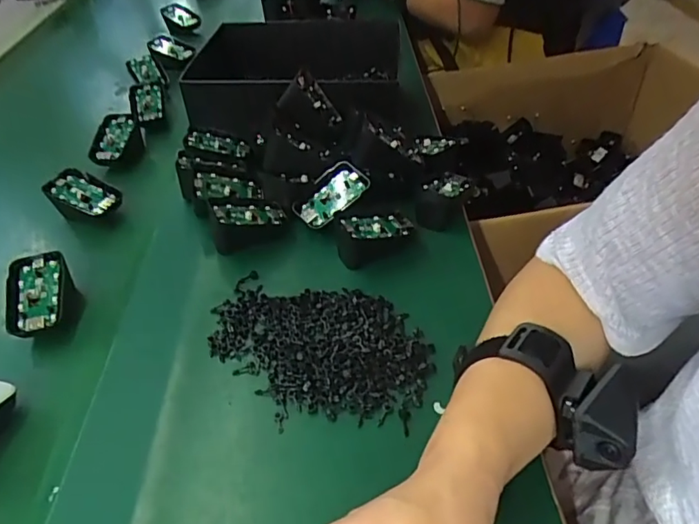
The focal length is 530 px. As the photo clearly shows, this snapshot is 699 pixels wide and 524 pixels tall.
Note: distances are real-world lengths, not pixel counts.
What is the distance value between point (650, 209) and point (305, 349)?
23.8 cm

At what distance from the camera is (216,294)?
1.434 ft

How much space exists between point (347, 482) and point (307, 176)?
28.1 cm

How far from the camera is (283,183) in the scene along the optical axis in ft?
1.632

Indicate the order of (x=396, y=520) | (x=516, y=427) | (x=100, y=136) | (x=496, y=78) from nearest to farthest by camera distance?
1. (x=396, y=520)
2. (x=516, y=427)
3. (x=100, y=136)
4. (x=496, y=78)

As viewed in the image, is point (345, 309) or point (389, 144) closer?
point (345, 309)

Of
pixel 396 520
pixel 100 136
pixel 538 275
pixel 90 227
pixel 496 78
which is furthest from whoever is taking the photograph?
pixel 496 78

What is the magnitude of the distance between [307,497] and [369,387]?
0.268ft

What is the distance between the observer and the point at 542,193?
91.8cm

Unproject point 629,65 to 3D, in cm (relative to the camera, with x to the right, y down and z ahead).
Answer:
(47.8, -33.5, 90.0)

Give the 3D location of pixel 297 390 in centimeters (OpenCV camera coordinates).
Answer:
(-3.6, 8.9, 36.6)

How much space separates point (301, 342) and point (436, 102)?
60.8 cm

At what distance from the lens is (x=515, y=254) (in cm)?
63.4

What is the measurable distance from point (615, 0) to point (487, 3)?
0.675 metres

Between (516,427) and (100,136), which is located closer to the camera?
(516,427)

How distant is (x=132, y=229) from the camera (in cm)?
54.1

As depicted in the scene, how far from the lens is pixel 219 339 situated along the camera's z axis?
40.2 cm

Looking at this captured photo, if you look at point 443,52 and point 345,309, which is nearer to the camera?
point 345,309

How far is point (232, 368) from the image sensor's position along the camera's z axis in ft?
1.273

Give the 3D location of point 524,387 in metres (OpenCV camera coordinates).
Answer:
(0.096, 0.068, 0.289)

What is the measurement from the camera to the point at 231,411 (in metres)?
0.364

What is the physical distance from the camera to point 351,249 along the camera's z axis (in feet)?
1.445

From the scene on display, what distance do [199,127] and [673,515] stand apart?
20.49 inches
